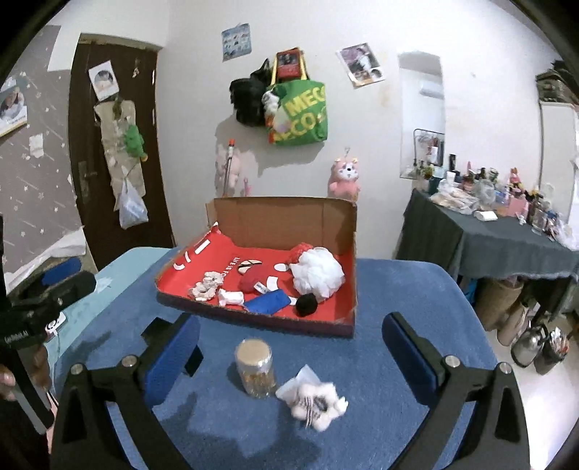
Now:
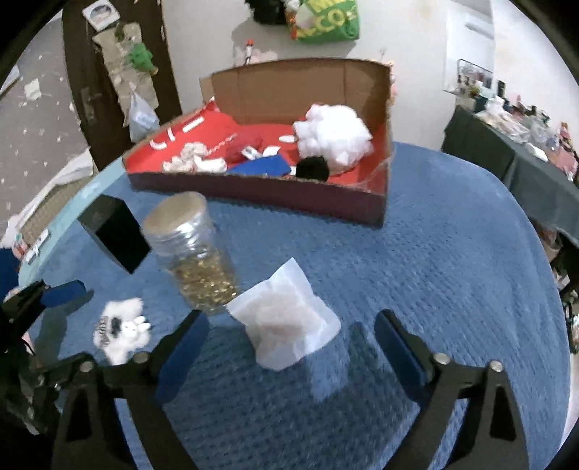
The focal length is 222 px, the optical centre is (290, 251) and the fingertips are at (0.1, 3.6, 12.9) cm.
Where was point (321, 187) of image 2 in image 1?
[317, 324]
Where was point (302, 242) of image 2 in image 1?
[307, 354]
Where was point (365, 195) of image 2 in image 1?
[342, 325]
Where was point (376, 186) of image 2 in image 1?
[348, 321]
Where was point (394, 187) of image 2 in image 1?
[360, 307]
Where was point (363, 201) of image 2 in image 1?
[341, 328]
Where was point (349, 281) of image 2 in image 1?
[337, 374]
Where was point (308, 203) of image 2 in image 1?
[308, 330]
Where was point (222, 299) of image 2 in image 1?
[271, 390]
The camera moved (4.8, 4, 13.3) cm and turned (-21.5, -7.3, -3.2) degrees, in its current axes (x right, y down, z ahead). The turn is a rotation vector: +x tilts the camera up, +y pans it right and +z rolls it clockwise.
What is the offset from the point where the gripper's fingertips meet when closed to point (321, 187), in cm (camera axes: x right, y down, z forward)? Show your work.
Match in image 1: (317, 324)
Lens distortion: too large to triangulate
Depth by eye ≈ 16.7 cm
Right of the camera ≈ 2.5 cm
Down from the camera ≈ -5.0 cm
From the fingertips = (right, down, depth) − fingertips = (2.5, -5.0, 16.7) − (0.1, 3.6, 12.9) = (2.4, -8.6, 3.8) cm
Between the fingers? no
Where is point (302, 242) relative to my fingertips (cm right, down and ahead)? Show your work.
Match in image 1: (307, 354)
Lens distortion: small
Without the rotation = (307, 354) rotated by (21.5, 7.3, 3.2) degrees = (330, 266)
Disparity in x = 330 − 302 = 28 px
Pixels from centre = 330 − 290 = 40 px
Depth = (focal length × move right − pixels from centre × move ahead) ÷ disparity = (222 × 4.8 − 40 × 13.3) ÷ 28 = (1065.6 − 532) ÷ 28 = 533.6 ÷ 28 = 19.1 cm
Right of the camera = (x − centre x) × depth ÷ focal length = (302 − 290) × 19.1 ÷ 222 = 1.0 cm
Down from the camera = (y − centre y) × depth ÷ focal length = (242 − 251) × 19.1 ÷ 222 = -0.8 cm
From the fingertips = (right, down, depth) − fingertips = (1.0, -0.8, 19.1) − (0.1, 3.6, 12.9) = (0.9, -4.4, 6.2) cm
Between the fingers? no
